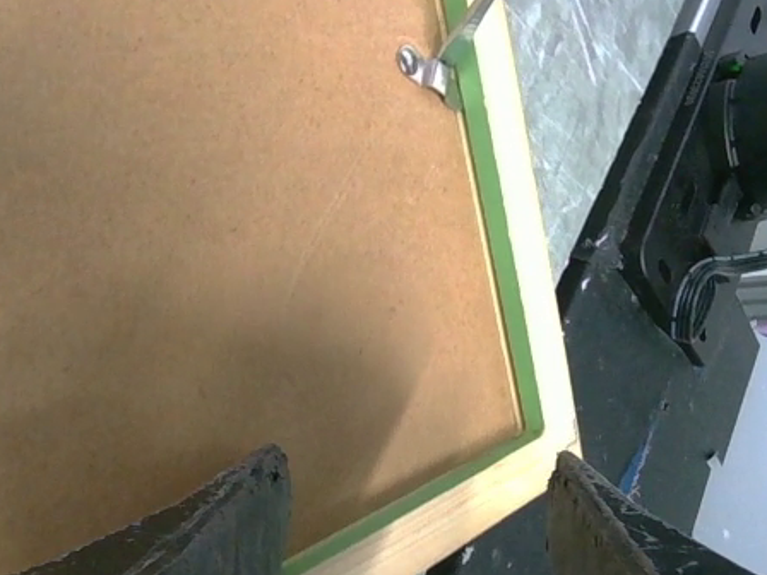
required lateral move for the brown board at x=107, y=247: Left
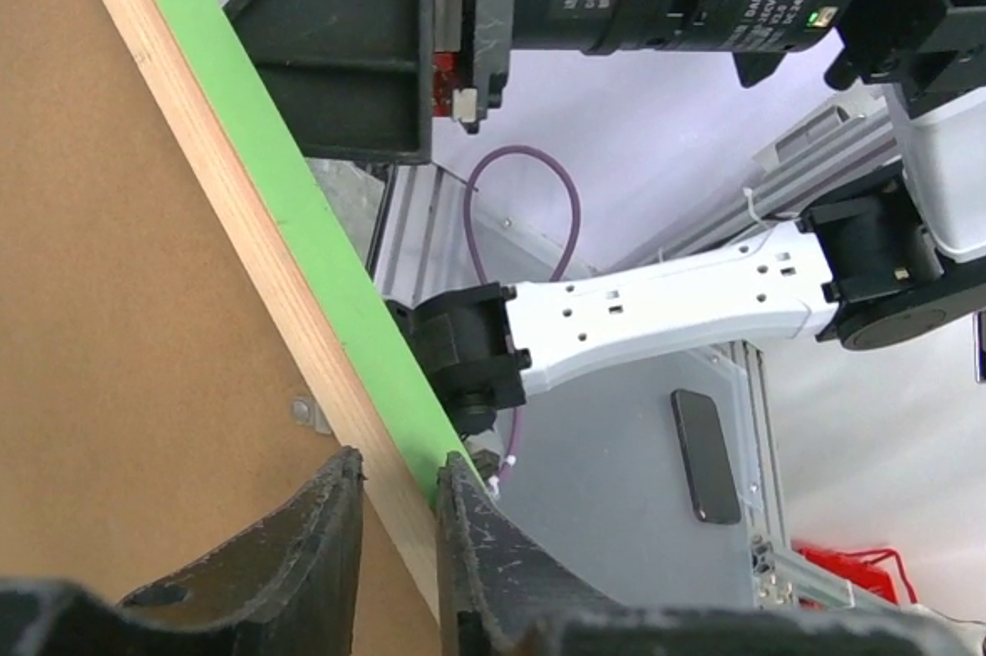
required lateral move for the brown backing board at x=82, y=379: Left
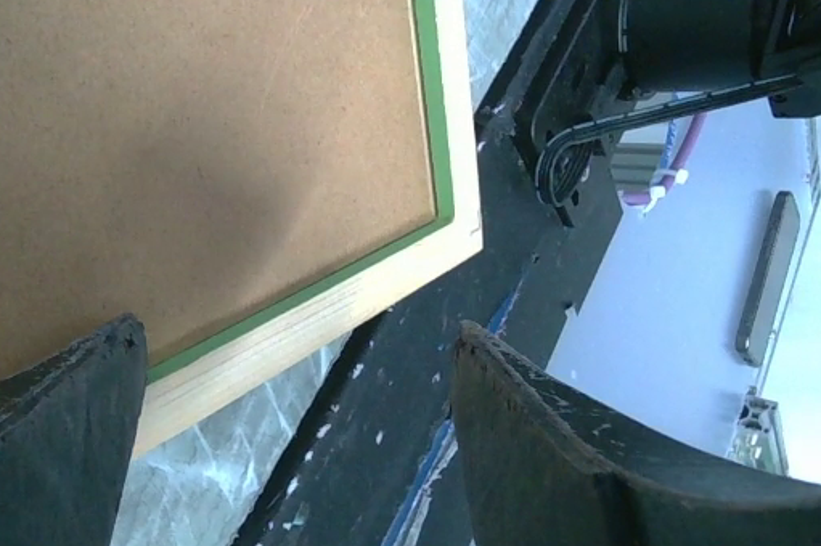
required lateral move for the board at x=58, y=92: Left
